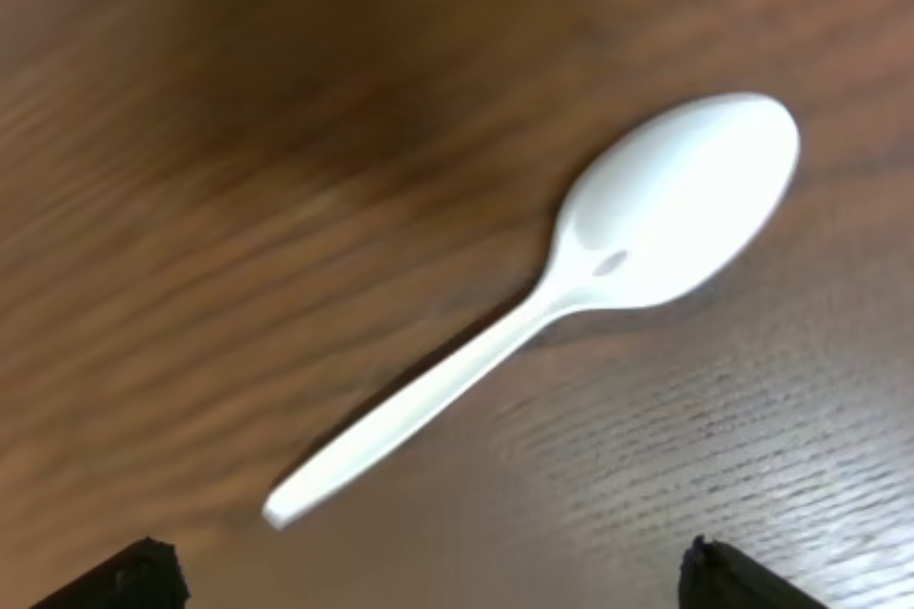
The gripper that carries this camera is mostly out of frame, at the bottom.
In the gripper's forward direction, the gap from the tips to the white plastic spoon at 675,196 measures 3 inches.
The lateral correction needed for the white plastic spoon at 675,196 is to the right.
